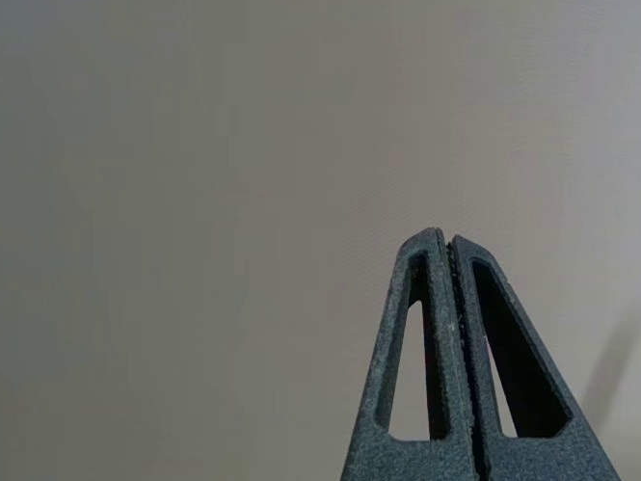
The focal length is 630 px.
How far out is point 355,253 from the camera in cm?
47.6

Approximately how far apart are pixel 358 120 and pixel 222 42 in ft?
0.32

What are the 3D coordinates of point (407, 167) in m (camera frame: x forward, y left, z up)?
(0.438, -0.062, 0.051)

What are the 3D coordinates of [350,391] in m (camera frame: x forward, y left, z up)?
(0.548, -0.027, -0.134)

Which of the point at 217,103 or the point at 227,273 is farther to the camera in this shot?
the point at 227,273

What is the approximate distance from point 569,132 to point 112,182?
0.32m

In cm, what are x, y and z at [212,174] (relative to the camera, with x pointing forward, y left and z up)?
(45.0, 7.3, 4.5)

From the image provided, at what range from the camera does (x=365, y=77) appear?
40.9 cm

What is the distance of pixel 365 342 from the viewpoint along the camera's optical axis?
0.52 meters

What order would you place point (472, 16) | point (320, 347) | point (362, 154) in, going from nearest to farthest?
point (472, 16), point (362, 154), point (320, 347)

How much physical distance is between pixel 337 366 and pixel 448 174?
19.5 cm

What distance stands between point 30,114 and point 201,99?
0.11 m

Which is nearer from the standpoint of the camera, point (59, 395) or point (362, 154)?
point (362, 154)

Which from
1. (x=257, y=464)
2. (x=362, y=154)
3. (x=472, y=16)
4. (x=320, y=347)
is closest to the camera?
(x=472, y=16)

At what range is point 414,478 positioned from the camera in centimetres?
7.2

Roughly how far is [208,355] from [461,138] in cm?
27.3

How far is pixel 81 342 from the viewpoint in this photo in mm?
533

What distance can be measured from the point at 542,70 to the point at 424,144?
90 mm

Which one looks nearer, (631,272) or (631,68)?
(631,68)

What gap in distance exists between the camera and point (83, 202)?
1.536ft

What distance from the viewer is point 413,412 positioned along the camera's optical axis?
1.741 feet

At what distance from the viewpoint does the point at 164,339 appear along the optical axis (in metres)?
0.53

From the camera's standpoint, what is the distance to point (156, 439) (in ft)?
1.92
